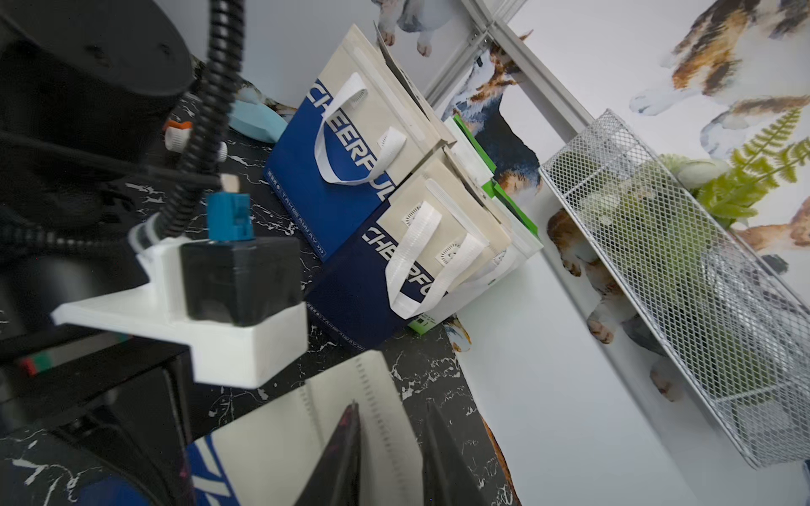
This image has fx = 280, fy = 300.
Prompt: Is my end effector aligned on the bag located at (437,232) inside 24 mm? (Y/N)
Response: N.

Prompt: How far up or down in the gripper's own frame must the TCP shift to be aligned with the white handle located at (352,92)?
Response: Up: 0.103 m.

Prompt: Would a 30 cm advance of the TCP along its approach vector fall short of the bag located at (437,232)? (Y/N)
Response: N.

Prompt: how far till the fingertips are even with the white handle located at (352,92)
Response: Approx. 0.369 m.

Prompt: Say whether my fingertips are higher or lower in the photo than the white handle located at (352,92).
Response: Lower.

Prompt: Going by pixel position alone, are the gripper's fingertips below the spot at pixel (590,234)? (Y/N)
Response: Y.

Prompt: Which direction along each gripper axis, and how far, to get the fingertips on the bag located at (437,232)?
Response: Right: 0.045 m, down: 0.027 m, forward: 0.221 m.

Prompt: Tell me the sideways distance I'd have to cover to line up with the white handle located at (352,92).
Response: Left: 0.058 m.

